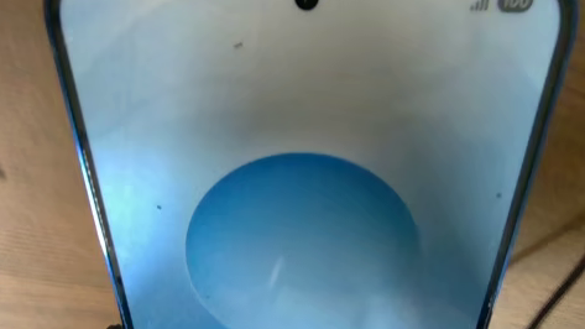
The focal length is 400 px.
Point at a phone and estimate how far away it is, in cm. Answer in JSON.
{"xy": [308, 121], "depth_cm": 6.1}
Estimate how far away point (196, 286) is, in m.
0.077
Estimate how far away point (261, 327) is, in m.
0.081
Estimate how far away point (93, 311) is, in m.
0.185
